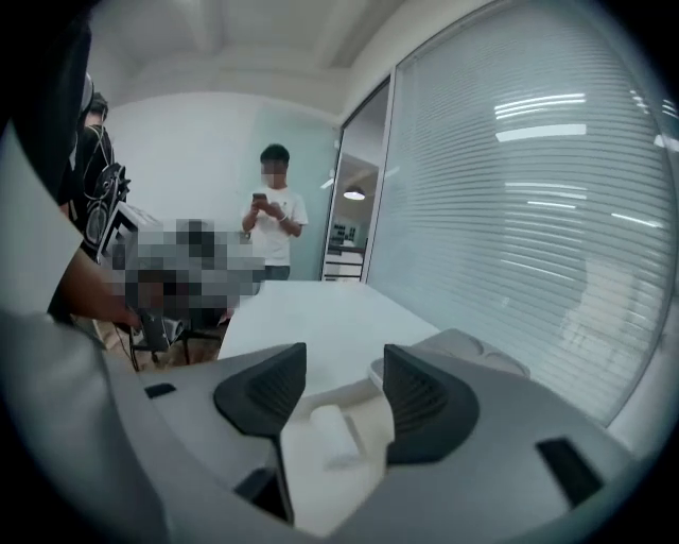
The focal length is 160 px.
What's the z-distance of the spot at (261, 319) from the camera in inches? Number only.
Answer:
16.0
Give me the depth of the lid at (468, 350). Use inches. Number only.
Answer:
9.0
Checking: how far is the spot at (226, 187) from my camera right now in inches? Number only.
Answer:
44.5
